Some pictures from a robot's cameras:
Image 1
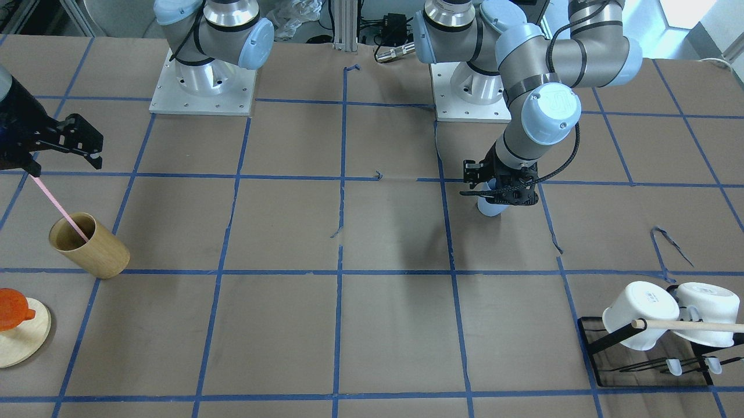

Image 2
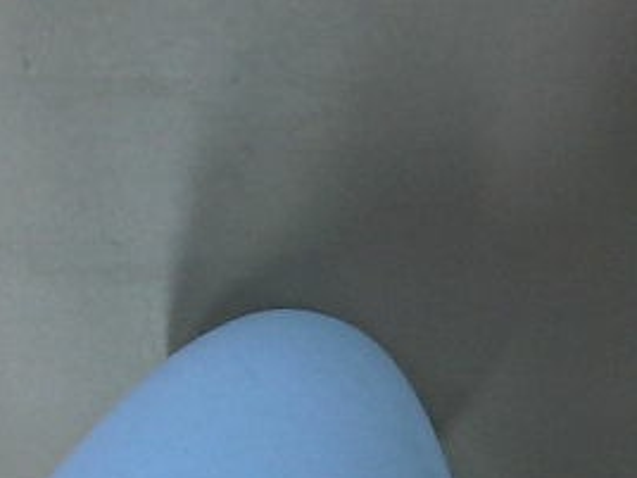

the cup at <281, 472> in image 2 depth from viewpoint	0.153 m
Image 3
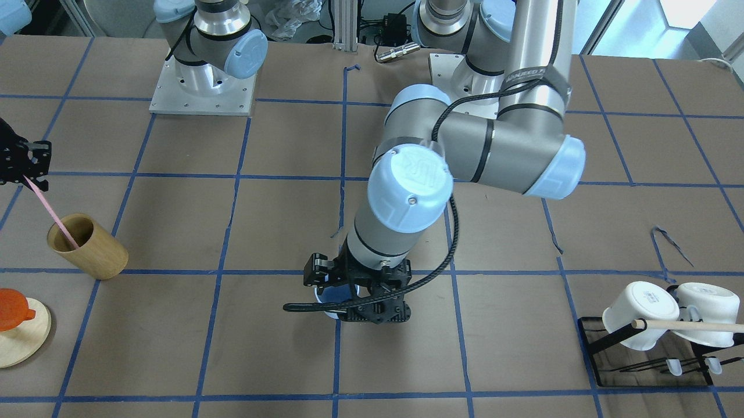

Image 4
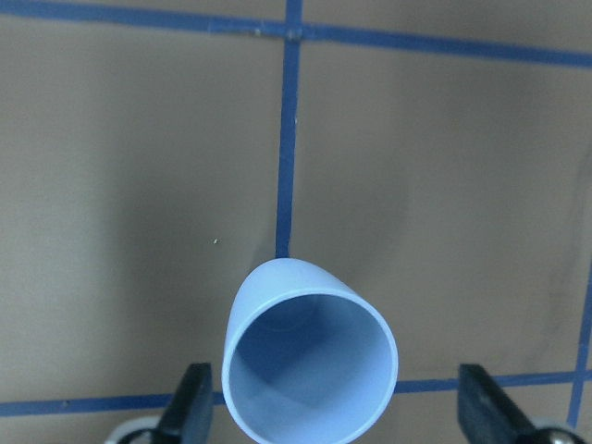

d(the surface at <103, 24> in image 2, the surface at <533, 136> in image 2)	0.086 m
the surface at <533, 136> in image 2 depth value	0.216 m
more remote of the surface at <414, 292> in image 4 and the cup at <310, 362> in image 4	the surface at <414, 292> in image 4
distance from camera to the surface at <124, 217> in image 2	0.229 m
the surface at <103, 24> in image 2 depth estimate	0.217 m
